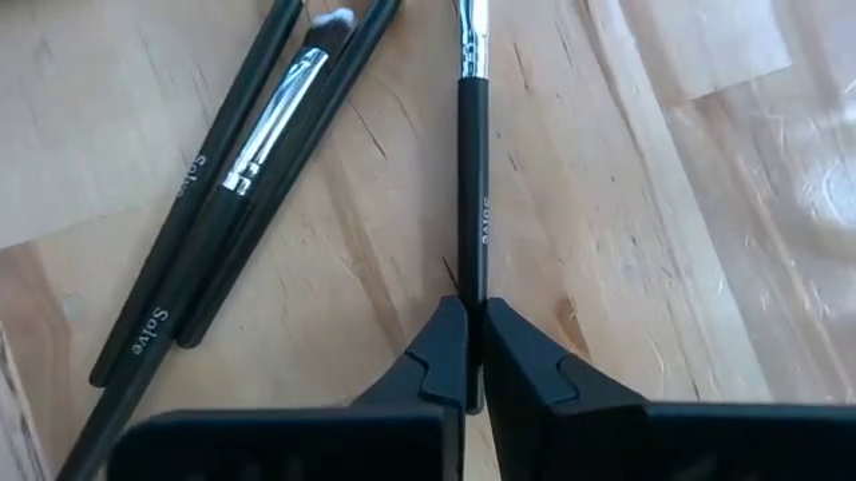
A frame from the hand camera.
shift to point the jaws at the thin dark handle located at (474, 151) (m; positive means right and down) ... (0.00, -0.04)
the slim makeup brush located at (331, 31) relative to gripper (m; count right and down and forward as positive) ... (-0.03, -0.07, 0.02)
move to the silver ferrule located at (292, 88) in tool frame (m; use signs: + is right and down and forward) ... (-0.04, -0.05, 0.01)
